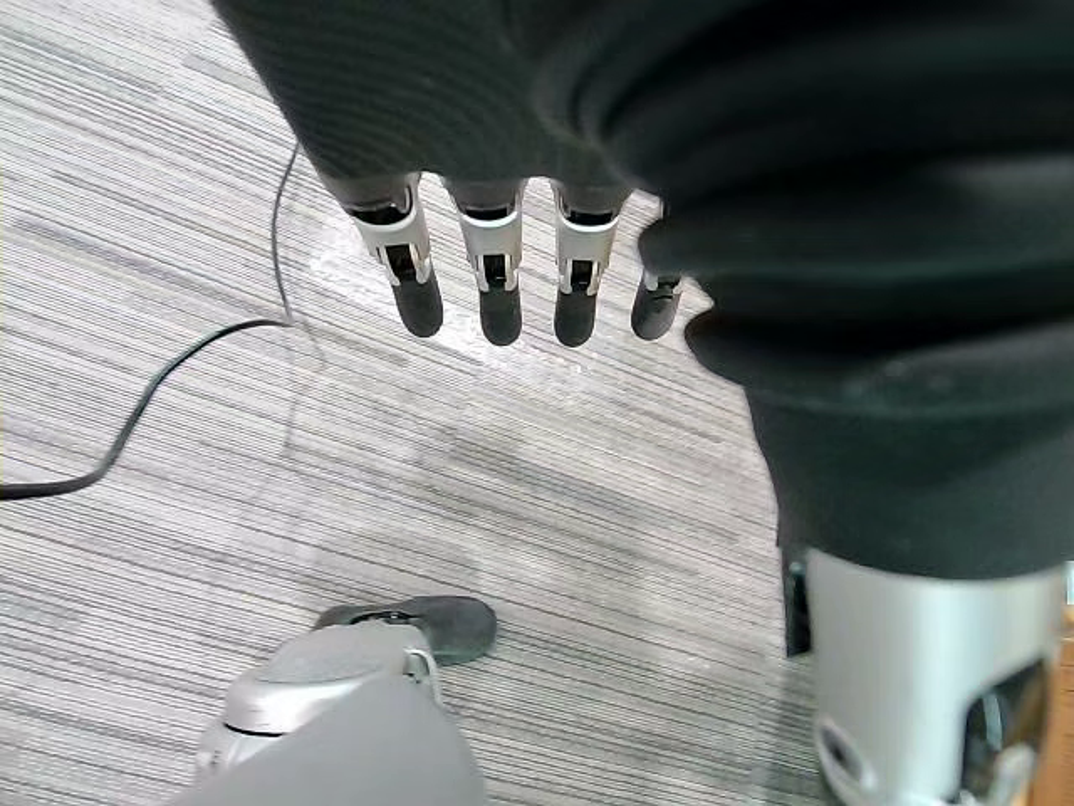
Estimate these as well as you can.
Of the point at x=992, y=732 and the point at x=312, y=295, the point at x=992, y=732 is higher.
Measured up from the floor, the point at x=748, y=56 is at 0.57 m.
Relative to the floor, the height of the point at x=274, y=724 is 0.37 m.
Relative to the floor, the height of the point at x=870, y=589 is 0.56 m.
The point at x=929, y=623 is 0.56 m above the floor.
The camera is 0.61 m above the floor.
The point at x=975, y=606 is 0.56 m above the floor.
